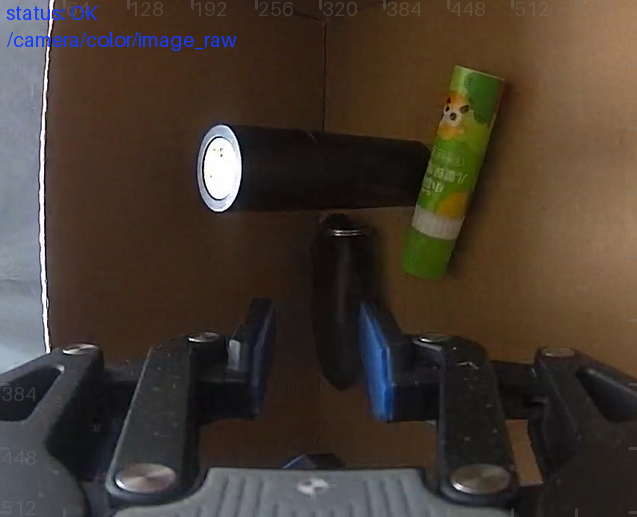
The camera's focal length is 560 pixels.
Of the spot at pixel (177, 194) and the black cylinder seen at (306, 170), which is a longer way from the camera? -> spot at pixel (177, 194)
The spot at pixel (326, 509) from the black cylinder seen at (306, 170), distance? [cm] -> 10.7
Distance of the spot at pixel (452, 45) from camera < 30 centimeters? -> yes
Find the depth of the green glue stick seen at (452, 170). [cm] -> 17.1
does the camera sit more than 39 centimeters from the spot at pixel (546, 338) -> no
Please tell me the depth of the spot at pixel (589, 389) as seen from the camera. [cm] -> 8.4
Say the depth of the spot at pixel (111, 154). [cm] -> 16.8
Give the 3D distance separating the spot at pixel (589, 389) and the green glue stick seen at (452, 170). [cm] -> 10.0
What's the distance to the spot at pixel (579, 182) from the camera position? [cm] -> 16.0
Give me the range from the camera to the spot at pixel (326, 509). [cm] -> 5.6
